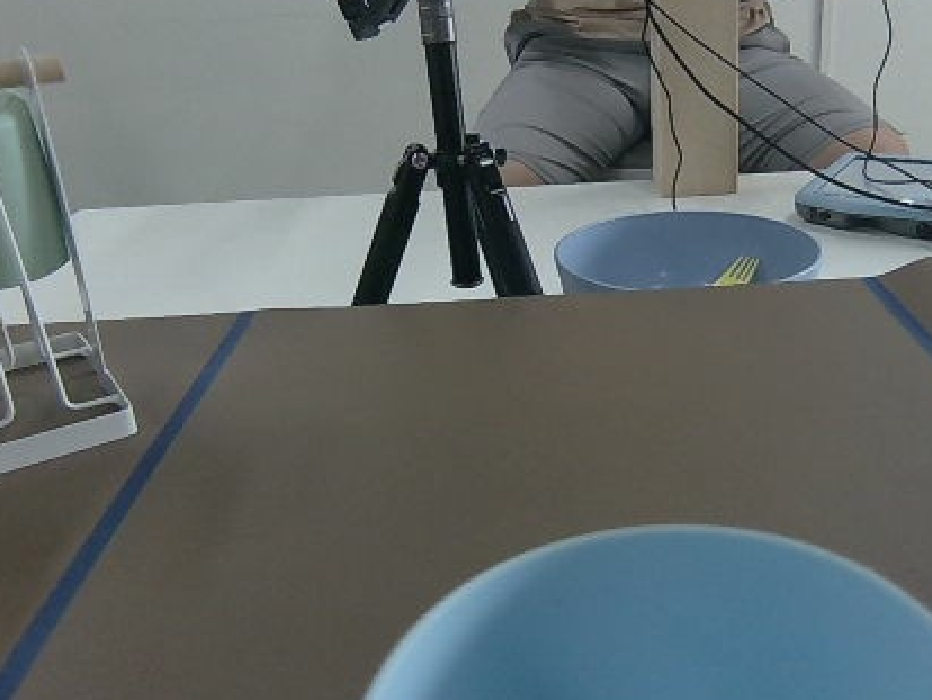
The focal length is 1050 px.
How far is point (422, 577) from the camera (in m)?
0.396
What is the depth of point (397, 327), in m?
0.627
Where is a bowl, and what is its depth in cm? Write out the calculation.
Location: (653, 250)
Edge pixels: (557, 256), (813, 240)
Size in pixels = √((813 - 557)² + (256 - 240)²) = 256 px
Real size ≈ 19.2 cm
Depth = focal length × real size / size in pixels = 1050 × 19.2 / 256 = 78.8 cm
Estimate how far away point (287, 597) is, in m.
0.389
